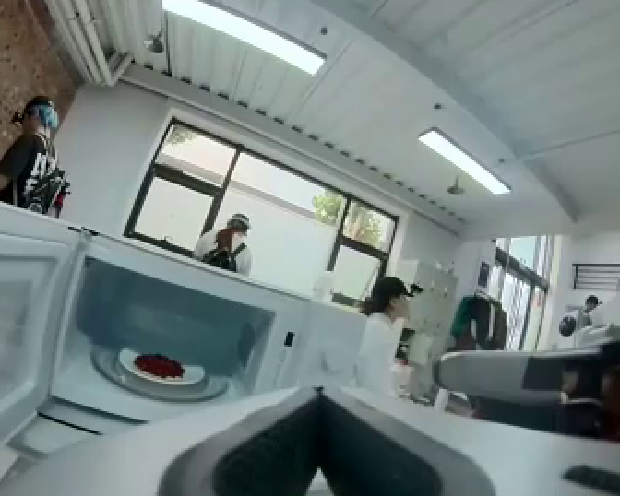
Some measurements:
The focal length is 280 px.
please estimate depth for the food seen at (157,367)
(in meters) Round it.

0.4

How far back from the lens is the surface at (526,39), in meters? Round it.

1.2

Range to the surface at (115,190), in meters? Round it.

2.4

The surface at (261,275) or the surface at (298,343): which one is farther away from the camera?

surface at (261,275)

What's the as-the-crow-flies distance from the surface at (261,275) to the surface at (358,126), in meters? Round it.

2.0

